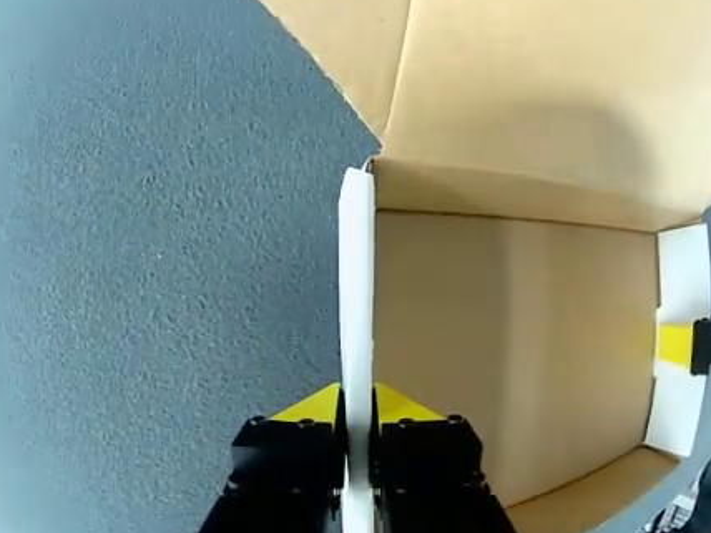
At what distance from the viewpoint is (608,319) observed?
0.463 ft

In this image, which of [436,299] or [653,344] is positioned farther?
[653,344]

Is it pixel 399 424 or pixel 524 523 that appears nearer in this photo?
pixel 399 424

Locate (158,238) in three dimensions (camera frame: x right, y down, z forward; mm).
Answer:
(-68, -9, 107)

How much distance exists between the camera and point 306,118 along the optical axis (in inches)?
4.69

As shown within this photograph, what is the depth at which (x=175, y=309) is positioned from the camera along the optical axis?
0.352ft

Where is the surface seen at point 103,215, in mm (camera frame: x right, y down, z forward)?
(-92, -18, 103)

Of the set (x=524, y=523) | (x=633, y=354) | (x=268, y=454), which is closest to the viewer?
(x=268, y=454)

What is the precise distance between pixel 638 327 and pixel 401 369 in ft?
0.47

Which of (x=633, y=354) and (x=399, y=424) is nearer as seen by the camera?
(x=399, y=424)

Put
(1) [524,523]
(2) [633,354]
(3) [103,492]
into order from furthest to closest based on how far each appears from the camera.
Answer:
(2) [633,354]
(1) [524,523]
(3) [103,492]

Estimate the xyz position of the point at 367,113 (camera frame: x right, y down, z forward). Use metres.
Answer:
(0.003, -0.038, 0.081)

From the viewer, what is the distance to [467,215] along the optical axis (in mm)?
129

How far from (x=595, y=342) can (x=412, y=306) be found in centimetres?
10.0

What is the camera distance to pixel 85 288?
0.330 ft

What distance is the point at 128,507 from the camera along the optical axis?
0.10 meters

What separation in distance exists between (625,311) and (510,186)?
0.361 feet

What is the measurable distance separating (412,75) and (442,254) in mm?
69

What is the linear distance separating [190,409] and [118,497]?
0.06 meters

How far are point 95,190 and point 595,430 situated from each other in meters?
0.25

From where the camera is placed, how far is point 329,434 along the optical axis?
0.07 m

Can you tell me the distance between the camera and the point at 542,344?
133 millimetres

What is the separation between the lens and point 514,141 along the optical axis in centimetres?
9.1
